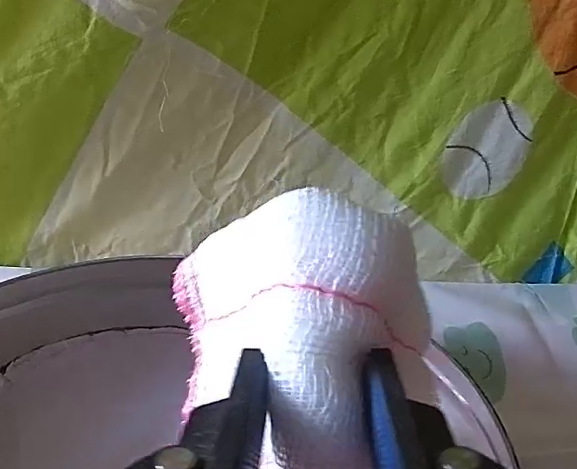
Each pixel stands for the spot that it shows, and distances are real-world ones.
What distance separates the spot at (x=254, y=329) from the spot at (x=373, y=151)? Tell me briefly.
About 22.4 cm apart.

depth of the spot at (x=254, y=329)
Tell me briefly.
Roughly 11.9 cm.

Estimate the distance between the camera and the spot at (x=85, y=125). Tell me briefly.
Looks like 31.1 cm.

